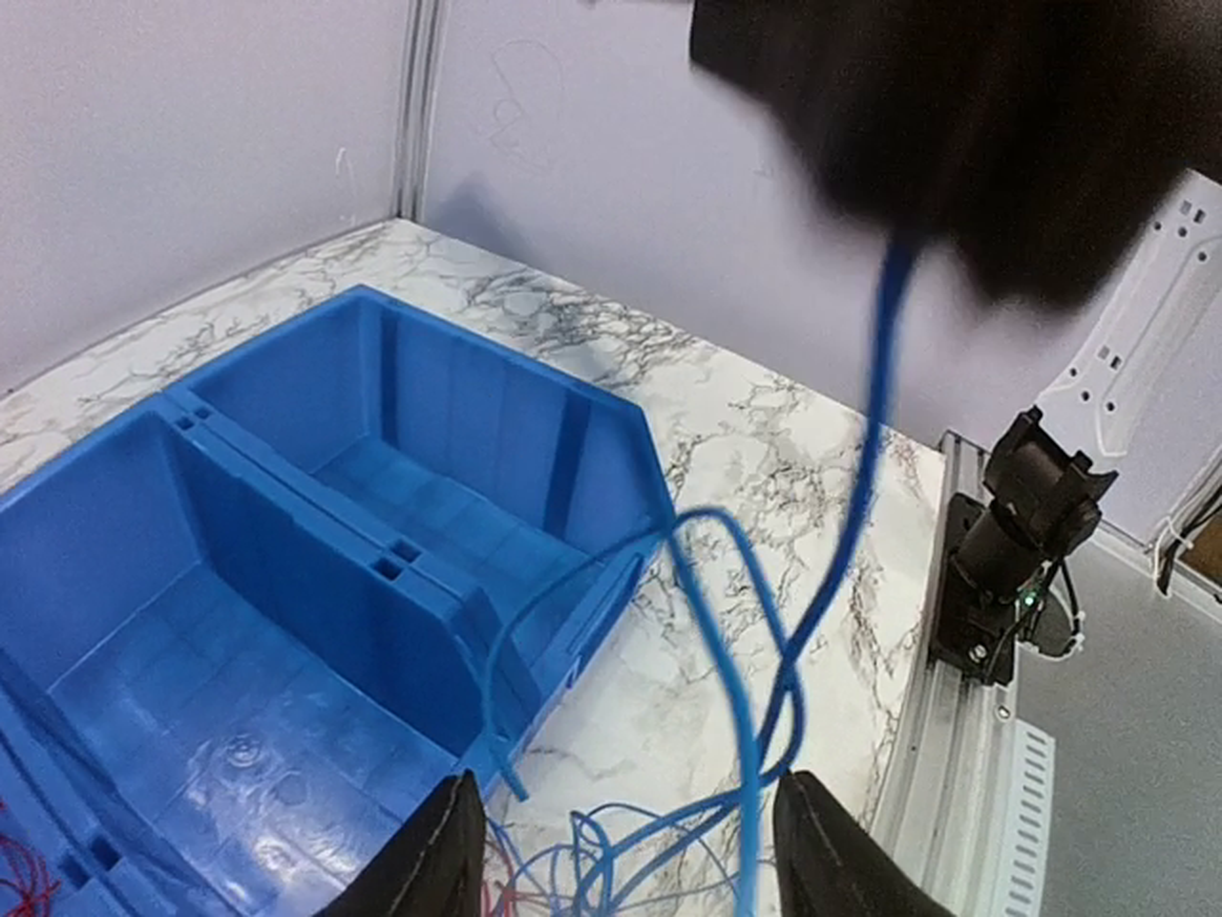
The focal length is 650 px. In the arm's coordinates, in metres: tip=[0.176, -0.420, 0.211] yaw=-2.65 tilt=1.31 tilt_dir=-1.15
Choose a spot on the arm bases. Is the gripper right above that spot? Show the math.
Arm bases: pixel (1005, 545)
Going straight down, the gripper lands: below the image
Error right in the image ≈ 0.311 m
Error up in the image ≈ 0.237 m
Image right, in the arm's axes = (cos(yaw), sin(yaw)) = (cos(-2.65), sin(-2.65)) = (-0.882, -0.472)
Image up, in the arm's axes = (-sin(yaw), cos(yaw)) = (0.472, -0.882)
Move = error right × image right + error up × image up = 0.311 × (-0.882, -0.472) + 0.237 × (0.472, -0.882) = (-0.162, -0.356) m
Goal = tip + move = (0.176, -0.420) + (-0.162, -0.356) = (0.014, -0.776) m
Length of the move = √((-0.162)² + (-0.356)²) = 0.391 m
Lined up (within 0.02 m)? 0.391 ≥ 0.02, so no
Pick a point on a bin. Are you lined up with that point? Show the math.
Bin: pixel (287, 574)
Going straight down, the gripper lands: below the image
Error right in the image ≈ -0.126 m
Error up in the image ≈ 0.134 m
Image right, in the arm's axes = (cos(yaw), sin(yaw)) = (cos(-2.65), sin(-2.65)) = (-0.882, -0.472)
Image up, in the arm's axes = (-sin(yaw), cos(yaw)) = (0.472, -0.882)
Move = error right × image right + error up × image up = -0.126 × (-0.882, -0.472) + 0.134 × (0.472, -0.882) = (0.174, -0.059) m
Goal = tip + move = (0.176, -0.420) + (0.174, -0.059) = (0.350, -0.479) m
Length of the move = √(0.174² + (-0.059)²) = 0.184 m
Lined up (within 0.02 m)? 0.184 ≥ 0.02, so no
